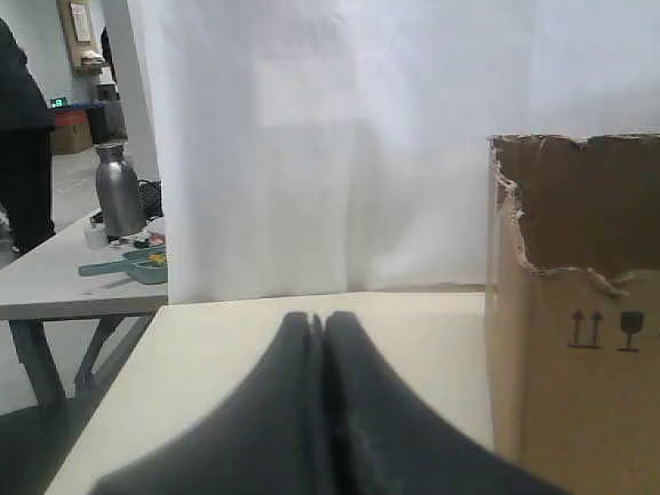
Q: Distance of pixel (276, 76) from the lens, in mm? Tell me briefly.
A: Measured from the camera, pixel (276, 76) is 575 mm away.
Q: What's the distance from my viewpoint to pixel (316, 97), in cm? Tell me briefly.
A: The distance from the camera to pixel (316, 97) is 58 cm.
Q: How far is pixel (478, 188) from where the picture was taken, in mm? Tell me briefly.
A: Pixel (478, 188) is at a depth of 625 mm.
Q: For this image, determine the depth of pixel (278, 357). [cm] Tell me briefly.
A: The range from the camera to pixel (278, 357) is 9 cm.
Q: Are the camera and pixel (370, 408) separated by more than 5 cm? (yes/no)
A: yes
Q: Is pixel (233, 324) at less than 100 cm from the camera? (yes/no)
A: yes
